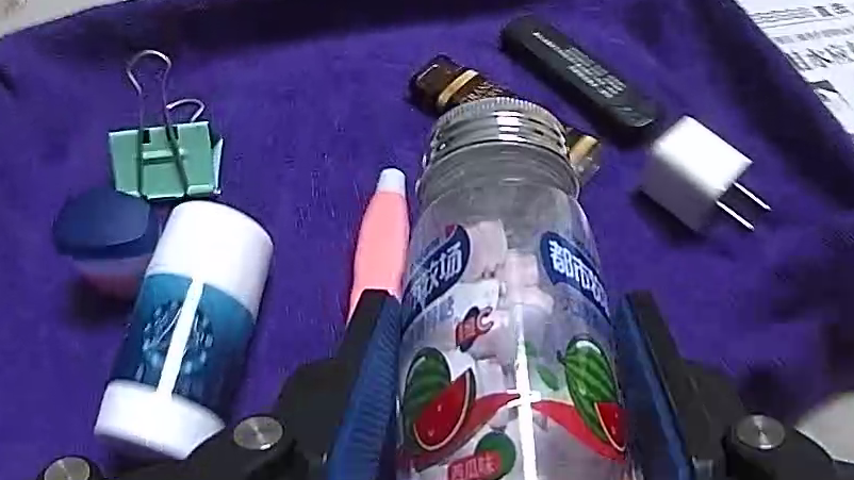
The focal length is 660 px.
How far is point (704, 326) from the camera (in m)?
0.204
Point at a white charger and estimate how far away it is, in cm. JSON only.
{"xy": [695, 169], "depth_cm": 21.7}
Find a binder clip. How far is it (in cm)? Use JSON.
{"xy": [169, 160], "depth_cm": 21.6}
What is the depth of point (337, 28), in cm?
28.4
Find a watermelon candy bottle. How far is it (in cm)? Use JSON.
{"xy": [512, 425], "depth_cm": 8.3}
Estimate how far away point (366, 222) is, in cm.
20.8
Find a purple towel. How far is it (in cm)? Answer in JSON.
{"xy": [837, 295], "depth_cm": 19.0}
